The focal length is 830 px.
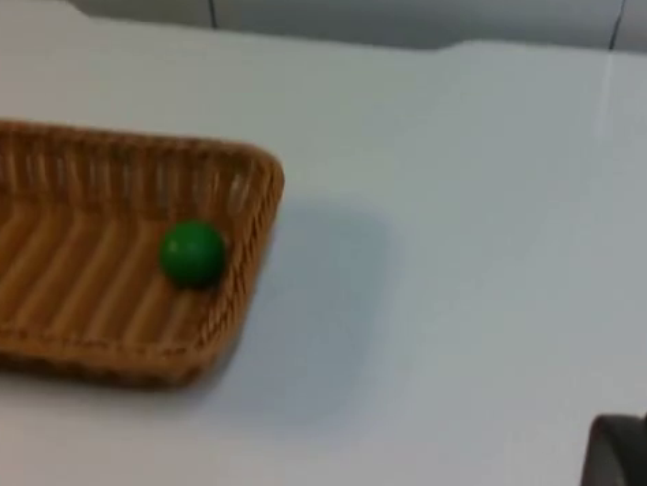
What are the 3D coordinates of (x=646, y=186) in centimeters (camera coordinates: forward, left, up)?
(63.0, -24.3, 4.3)

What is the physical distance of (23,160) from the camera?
615 mm

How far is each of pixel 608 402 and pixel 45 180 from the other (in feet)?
1.372

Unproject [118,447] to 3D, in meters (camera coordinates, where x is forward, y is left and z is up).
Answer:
(0.474, 0.116, -0.116)

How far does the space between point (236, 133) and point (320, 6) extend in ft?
0.736

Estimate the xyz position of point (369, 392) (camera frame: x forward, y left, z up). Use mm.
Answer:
(498, -27, -90)

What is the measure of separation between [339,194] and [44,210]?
8.67 inches

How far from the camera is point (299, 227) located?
60.6 centimetres

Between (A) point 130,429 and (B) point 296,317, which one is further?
(B) point 296,317

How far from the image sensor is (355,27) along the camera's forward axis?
854 millimetres

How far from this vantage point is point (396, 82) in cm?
74.3

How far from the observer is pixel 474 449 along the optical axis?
46.7 cm

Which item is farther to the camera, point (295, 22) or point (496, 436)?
point (295, 22)

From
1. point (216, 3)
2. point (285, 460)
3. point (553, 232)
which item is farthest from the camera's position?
point (216, 3)

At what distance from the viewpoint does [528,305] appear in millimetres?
545

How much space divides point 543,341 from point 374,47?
0.374m

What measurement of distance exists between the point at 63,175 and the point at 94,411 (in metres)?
0.201

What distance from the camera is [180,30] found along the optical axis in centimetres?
81.7

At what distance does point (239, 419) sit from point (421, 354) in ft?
0.391

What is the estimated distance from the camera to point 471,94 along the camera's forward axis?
72.6cm

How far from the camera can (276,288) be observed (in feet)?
1.842

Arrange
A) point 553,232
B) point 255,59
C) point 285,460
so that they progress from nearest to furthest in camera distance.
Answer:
point 285,460, point 553,232, point 255,59

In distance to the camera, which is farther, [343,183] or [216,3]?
[216,3]
